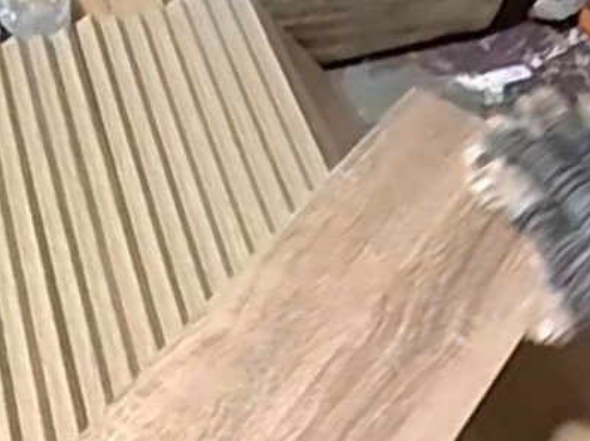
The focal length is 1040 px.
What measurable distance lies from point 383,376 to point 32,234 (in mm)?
205

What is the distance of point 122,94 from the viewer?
2.125 ft

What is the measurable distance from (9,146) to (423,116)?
9.70 inches

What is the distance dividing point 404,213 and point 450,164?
46 millimetres

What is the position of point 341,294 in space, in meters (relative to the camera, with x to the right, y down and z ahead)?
(0.024, 0.038, 0.536)

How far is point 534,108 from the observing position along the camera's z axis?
0.63m

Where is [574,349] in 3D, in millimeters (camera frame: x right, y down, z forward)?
(177, 82, 678)

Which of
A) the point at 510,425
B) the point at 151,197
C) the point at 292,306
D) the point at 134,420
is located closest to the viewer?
the point at 134,420

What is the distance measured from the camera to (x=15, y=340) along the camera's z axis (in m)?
0.52

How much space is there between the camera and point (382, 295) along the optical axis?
537mm

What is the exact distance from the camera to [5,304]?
528mm

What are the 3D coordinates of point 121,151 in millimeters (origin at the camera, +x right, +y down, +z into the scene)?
(-103, -41, 616)

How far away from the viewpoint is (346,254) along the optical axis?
0.56 m

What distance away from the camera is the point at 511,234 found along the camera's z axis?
1.891ft

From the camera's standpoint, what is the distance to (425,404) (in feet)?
1.63

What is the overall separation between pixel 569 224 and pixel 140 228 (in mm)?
229

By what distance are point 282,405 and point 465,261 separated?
0.14 meters

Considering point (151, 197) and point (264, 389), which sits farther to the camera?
point (151, 197)

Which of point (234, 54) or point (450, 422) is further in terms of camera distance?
point (234, 54)

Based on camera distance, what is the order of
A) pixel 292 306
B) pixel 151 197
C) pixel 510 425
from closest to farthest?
pixel 292 306 < pixel 151 197 < pixel 510 425

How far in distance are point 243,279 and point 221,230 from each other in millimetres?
50

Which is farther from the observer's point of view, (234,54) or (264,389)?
(234,54)

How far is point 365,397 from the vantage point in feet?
1.62
